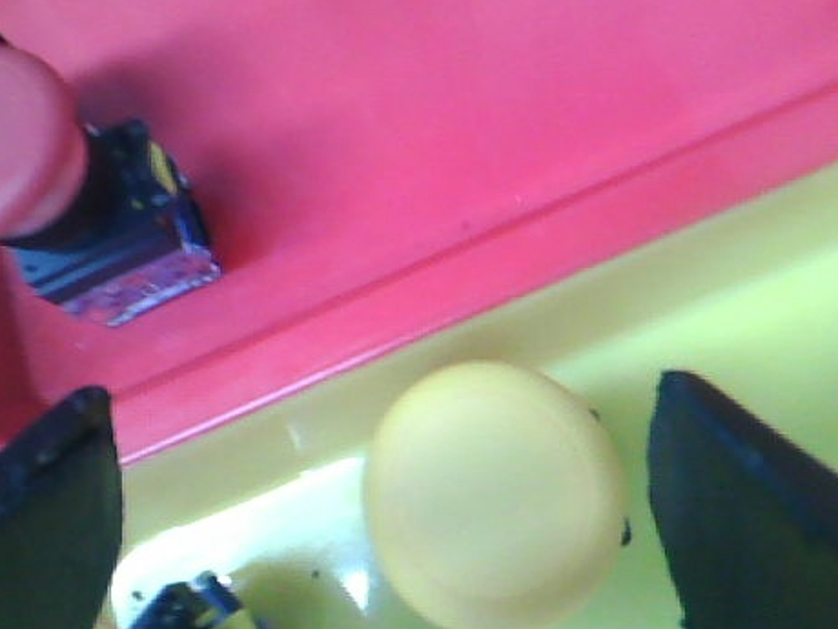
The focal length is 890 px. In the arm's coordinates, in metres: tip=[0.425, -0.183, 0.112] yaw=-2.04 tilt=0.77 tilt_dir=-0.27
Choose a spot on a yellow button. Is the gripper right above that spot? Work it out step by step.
Yellow button: at (496, 478)
Going straight down, the gripper lands at: (425, 465)
Error right in the picture ≈ 0.010 m
Error up in the picture ≈ -0.003 m
Picture right, in the arm's axes = (cos(yaw), sin(yaw)) = (cos(-2.04), sin(-2.04)) = (-0.452, -0.892)
Picture up, in the arm's axes = (-sin(yaw), cos(yaw)) = (0.892, -0.452)
Move = error right * picture right + error up * picture up = 0.010 * (-0.452, -0.892) + (-0.003) * (0.892, -0.452) = (-0.007, -0.008) m
Goal = tip + move = (0.425, -0.183) + (-0.007, -0.008) = (0.418, -0.191) m
Distance to move = sqrt((-0.007)^2 + (-0.008)^2) = 0.011 m
Lined up (within 0.02 m)? 0.011 < 0.02, so yes
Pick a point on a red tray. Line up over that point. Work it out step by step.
Red tray: at (454, 42)
Going straight down, the gripper lands at: (425, 465)
Error right in the picture ≈ 0.000 m
Error up in the picture ≈ 0.115 m
Picture right, in the arm's axes = (cos(yaw), sin(yaw)) = (cos(-2.04), sin(-2.04)) = (-0.452, -0.892)
Picture up, in the arm's axes = (-sin(yaw), cos(yaw)) = (0.892, -0.452)
Move = error right * picture right + error up * picture up = 0.000 * (-0.452, -0.892) + 0.115 * (0.892, -0.452) = (0.103, -0.052) m
Goal = tip + move = (0.425, -0.183) + (0.103, -0.052) = (0.528, -0.235) m
Distance to move = sqrt(0.103^2 + (-0.052)^2) = 0.115 m
Lined up before the move (within 0.02 m)? 0.115 >= 0.02, so no
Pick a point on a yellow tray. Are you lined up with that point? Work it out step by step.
Yellow tray: at (815, 298)
Going straight down, the gripper lands at: (425, 465)
Error right in the picture ≈ 0.077 m
Error up in the picture ≈ 0.041 m
Picture right, in the arm's axes = (cos(yaw), sin(yaw)) = (cos(-2.04), sin(-2.04)) = (-0.452, -0.892)
Picture up, in the arm's axes = (-sin(yaw), cos(yaw)) = (0.892, -0.452)
Move = error right * picture right + error up * picture up = 0.077 * (-0.452, -0.892) + 0.041 * (0.892, -0.452) = (0.002, -0.087) m
Goal = tip + move = (0.425, -0.183) + (0.002, -0.087) = (0.427, -0.270) m
Distance to move = sqrt(0.002^2 + (-0.087)^2) = 0.087 m
Lined up (within 0.02 m)? 0.087 >= 0.02, so no
